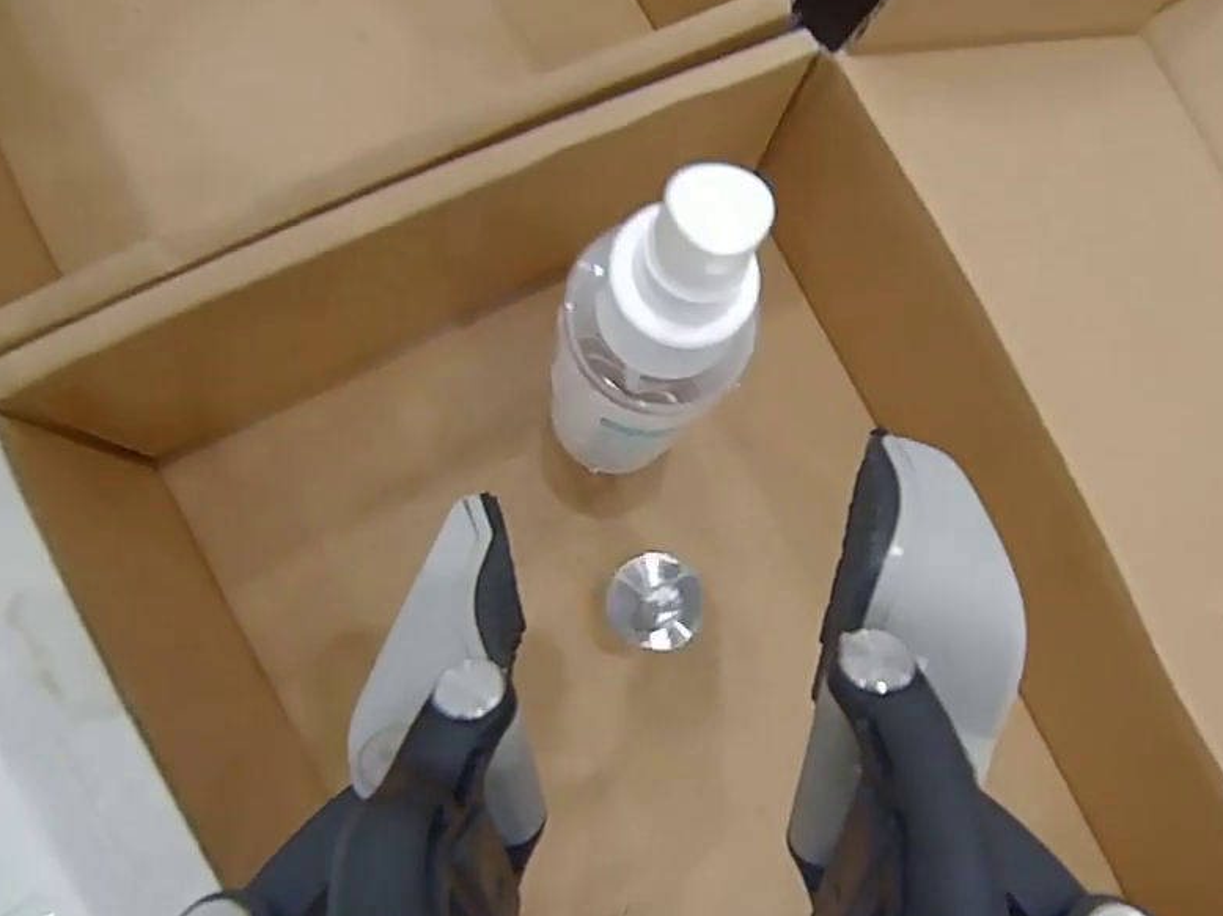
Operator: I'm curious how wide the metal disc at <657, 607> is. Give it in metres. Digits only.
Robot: 0.029
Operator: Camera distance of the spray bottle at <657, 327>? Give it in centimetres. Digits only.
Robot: 12.6
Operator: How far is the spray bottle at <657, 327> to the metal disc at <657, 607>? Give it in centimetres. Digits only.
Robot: 12.5
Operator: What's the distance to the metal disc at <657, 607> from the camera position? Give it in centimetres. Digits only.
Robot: 23.4
